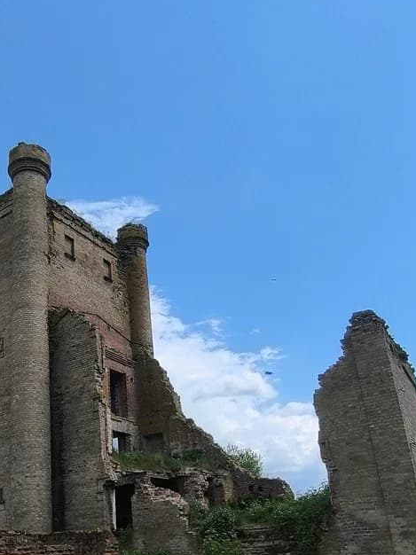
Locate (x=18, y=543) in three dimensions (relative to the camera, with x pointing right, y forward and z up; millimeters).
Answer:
(-3134, 8366, -4381)

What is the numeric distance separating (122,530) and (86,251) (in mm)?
10595

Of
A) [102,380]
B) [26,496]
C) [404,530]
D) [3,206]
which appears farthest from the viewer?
[3,206]

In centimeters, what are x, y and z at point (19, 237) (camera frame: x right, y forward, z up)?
(-600, 1747, 124)

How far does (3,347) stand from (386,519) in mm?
11958

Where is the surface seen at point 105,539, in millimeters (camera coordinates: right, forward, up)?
(-2061, 10410, -5280)

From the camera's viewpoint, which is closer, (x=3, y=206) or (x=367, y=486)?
(x=367, y=486)

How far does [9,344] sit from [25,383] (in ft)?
5.60

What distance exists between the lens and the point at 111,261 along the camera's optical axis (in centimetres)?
2202

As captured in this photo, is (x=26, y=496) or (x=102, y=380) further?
(x=102, y=380)

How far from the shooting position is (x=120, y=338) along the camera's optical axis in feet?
67.2

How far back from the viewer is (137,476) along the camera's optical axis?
14808 mm

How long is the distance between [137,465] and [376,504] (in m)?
6.86

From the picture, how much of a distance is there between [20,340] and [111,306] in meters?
5.20

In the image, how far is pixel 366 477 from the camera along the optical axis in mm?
12165

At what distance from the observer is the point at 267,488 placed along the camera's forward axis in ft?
61.3

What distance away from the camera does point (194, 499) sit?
15.1 m

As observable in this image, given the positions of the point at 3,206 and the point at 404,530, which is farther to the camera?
the point at 3,206

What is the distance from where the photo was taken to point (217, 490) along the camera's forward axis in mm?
16912

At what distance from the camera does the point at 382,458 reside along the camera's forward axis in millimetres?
12152

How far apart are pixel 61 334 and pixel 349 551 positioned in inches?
405

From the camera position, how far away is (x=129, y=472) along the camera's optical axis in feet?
48.9

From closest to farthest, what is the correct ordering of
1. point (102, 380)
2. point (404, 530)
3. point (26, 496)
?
1. point (404, 530)
2. point (26, 496)
3. point (102, 380)
